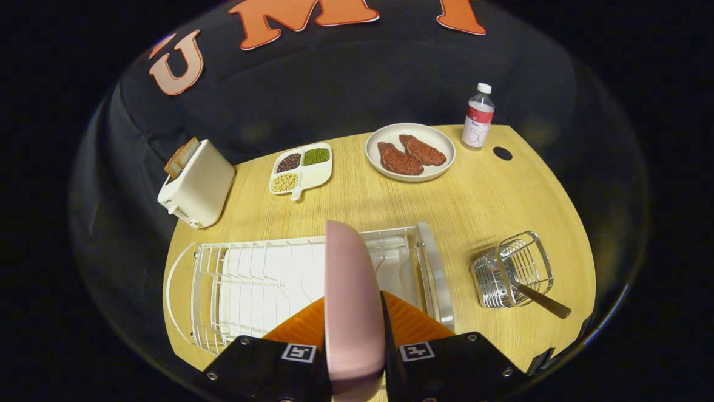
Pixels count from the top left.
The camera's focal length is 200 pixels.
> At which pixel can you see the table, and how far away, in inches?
478,205, 12.4 inches
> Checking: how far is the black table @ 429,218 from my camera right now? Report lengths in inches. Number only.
Not found.
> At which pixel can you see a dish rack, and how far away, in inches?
253,284, 10.9 inches
